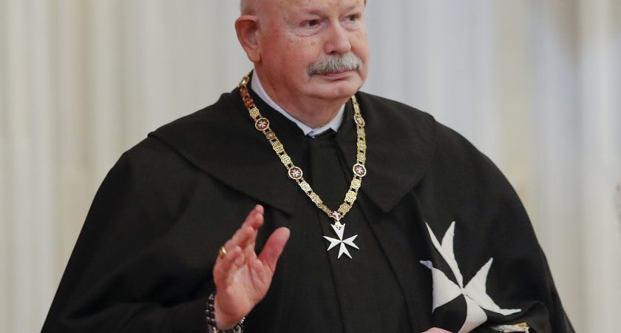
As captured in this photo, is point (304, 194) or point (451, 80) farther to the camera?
point (451, 80)

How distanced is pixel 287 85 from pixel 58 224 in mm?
3437

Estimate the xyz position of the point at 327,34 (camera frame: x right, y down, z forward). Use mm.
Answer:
(52, -410, 6699)

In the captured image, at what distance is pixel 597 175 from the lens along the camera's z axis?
11.0 meters

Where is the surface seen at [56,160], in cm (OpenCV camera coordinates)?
(-118, -3, 1003)

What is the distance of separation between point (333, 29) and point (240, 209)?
0.62 m

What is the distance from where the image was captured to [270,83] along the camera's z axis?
7039mm

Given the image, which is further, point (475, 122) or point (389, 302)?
point (475, 122)

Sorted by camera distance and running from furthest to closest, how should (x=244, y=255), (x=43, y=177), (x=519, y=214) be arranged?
(x=43, y=177) → (x=519, y=214) → (x=244, y=255)

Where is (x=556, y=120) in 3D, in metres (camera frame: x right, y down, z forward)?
(1.26, -0.24, 11.09)

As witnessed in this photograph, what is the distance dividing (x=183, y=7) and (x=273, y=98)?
3.50 meters

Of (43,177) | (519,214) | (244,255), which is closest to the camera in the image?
(244,255)

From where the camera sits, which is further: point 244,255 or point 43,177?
point 43,177

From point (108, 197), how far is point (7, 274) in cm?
312

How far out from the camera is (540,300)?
7043 millimetres

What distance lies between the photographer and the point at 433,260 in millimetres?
6707

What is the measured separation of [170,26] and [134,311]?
13.9 ft

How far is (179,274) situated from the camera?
20.9ft

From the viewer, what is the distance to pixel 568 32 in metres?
11.1

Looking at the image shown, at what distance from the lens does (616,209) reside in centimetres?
1089

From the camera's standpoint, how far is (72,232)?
10.2 meters

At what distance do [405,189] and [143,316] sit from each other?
1.12 meters

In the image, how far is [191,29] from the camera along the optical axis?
34.4ft
